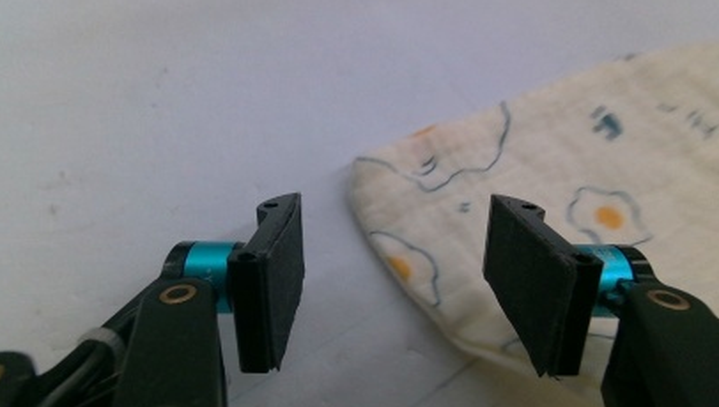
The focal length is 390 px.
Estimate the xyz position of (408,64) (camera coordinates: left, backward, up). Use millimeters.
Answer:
(-21, -164, 59)

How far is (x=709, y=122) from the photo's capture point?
17.6 centimetres

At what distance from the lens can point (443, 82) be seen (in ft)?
0.531

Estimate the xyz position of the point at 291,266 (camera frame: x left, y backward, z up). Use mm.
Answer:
(15, -82, -13)

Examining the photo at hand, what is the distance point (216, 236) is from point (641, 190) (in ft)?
0.514

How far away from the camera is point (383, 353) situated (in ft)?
0.341

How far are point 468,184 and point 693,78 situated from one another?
15.0 centimetres

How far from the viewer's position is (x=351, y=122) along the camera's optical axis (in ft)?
0.469

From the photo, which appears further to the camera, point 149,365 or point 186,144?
point 186,144

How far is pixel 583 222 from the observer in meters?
0.136

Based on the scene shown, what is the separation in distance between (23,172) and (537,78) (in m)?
0.196

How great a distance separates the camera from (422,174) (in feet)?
0.446

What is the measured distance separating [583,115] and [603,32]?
7.0 cm

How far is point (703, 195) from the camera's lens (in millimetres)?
152

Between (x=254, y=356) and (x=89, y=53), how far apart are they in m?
0.136

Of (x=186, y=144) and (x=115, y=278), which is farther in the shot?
(x=186, y=144)

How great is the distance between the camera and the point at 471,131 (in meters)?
0.150

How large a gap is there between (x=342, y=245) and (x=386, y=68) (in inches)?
3.28

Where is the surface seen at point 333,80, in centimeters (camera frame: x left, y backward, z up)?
(1.0, -15.2, 4.9)

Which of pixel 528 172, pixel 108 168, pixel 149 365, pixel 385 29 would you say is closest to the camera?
pixel 149 365

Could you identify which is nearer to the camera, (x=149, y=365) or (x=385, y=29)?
(x=149, y=365)

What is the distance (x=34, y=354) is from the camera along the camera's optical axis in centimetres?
9.2

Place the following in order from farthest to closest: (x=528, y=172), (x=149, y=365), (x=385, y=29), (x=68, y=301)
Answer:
(x=385, y=29) > (x=528, y=172) > (x=68, y=301) > (x=149, y=365)
